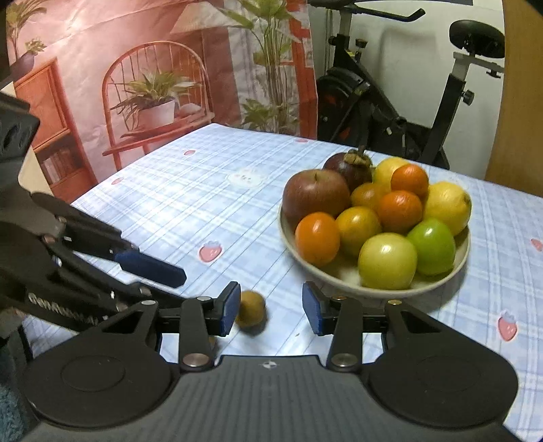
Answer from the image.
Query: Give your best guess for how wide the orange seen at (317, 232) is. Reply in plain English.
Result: Something like 3.5 cm.
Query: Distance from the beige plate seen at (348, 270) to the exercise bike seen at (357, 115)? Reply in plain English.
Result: Somewhere around 100.4 cm.
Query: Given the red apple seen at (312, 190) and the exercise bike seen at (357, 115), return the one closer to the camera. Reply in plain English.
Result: The red apple is in front.
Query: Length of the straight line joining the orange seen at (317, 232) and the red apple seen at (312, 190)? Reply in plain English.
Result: Estimated: 4.2 cm.
